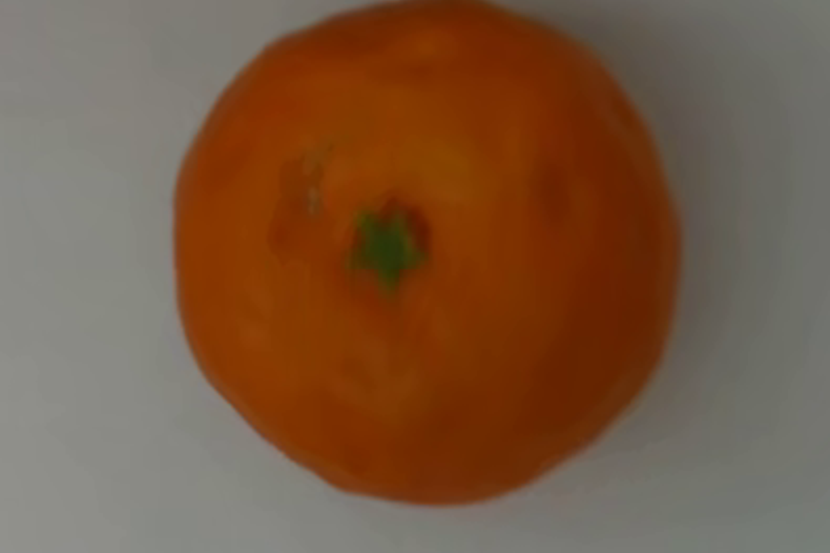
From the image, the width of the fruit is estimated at 2.9 in.
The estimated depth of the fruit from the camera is 6.8 in.
